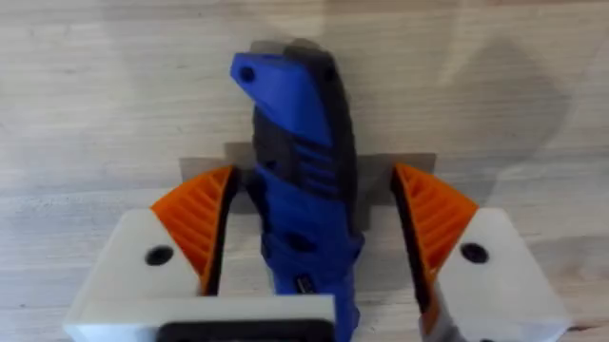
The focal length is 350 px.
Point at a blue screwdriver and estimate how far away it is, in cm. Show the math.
Pixel: (304, 142)
Edges: (252, 200), (357, 186)
Size in pixels = √((357 − 252)² + (200 − 186)²) = 106 px
Actual size ≈ 5.8 cm
Depth = focal length × actual size ÷ size in pixels = 350 × 5.8 ÷ 106 = 19.2 cm
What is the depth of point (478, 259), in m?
0.118
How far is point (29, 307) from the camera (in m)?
0.239
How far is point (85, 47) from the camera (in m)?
0.158
